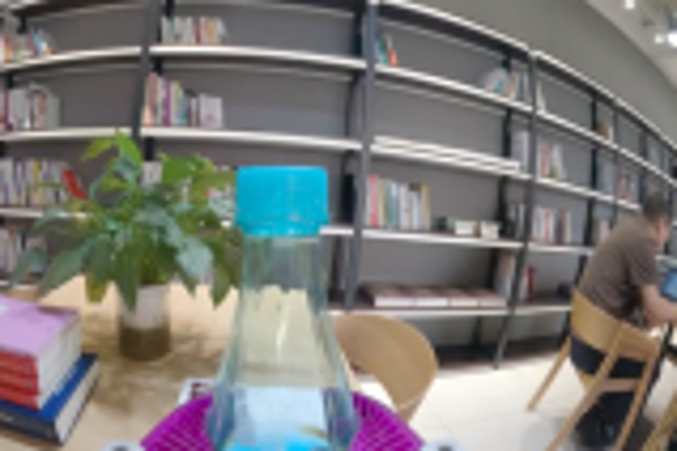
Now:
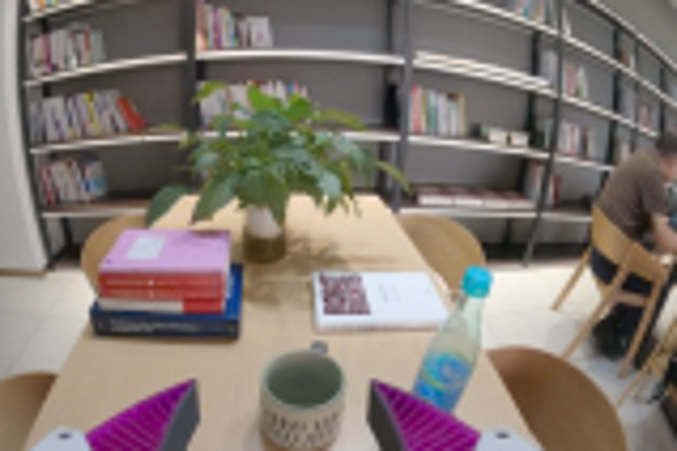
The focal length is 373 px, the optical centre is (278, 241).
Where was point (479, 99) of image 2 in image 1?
[444, 189]
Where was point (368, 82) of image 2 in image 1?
[326, 174]
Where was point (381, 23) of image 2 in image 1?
[340, 106]
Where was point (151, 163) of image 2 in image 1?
hidden
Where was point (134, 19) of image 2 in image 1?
[91, 88]
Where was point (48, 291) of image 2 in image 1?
out of view
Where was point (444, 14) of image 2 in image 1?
[410, 97]
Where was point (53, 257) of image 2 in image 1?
out of view
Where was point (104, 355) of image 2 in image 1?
out of view
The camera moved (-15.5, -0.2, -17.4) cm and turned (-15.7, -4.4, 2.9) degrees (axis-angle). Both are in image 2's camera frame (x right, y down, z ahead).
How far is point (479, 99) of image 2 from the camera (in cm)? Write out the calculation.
In image 1: (444, 189)
Lens distortion: too large to triangulate
Depth ~ 201.1 cm
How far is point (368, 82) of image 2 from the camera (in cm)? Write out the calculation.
In image 1: (326, 174)
Lens distortion: too large to triangulate
Depth ~ 199.3 cm
